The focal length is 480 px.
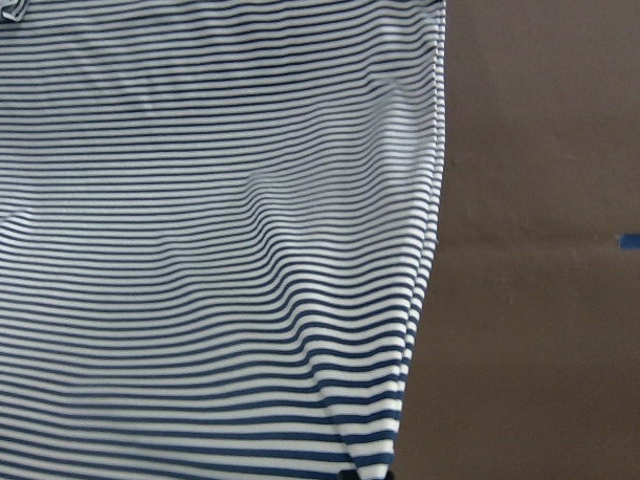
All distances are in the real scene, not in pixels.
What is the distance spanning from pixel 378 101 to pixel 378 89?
0.034 ft

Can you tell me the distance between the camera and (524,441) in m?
0.339

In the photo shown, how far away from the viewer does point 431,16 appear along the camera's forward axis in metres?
0.326

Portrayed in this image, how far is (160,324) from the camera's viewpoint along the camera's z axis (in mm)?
273

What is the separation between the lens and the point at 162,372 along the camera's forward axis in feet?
0.827

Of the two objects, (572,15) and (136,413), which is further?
(572,15)

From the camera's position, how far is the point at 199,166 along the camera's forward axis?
1.143ft

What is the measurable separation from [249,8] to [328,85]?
0.266 ft

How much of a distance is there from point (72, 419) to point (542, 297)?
294 mm

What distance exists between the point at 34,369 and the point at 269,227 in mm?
153

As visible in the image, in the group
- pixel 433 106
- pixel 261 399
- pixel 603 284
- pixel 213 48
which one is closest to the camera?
pixel 261 399

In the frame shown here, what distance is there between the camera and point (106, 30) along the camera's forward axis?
1.215ft

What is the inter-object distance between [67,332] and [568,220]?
1.057 feet

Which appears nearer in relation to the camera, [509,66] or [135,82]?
[509,66]

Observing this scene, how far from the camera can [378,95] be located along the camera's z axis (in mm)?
324

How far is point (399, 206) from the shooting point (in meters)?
0.257

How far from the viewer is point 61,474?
237mm

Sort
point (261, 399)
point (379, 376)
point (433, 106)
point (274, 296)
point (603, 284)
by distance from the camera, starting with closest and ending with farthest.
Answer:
1. point (379, 376)
2. point (261, 399)
3. point (274, 296)
4. point (433, 106)
5. point (603, 284)

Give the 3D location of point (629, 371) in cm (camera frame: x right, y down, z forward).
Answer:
(20.7, 8.8, 32.2)

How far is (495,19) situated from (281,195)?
185mm

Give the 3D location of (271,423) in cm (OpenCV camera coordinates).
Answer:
(-2.1, 8.2, 21.6)

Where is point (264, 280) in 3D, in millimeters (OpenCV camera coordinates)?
(-31, 22, 269)

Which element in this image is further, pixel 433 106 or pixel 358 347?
pixel 433 106
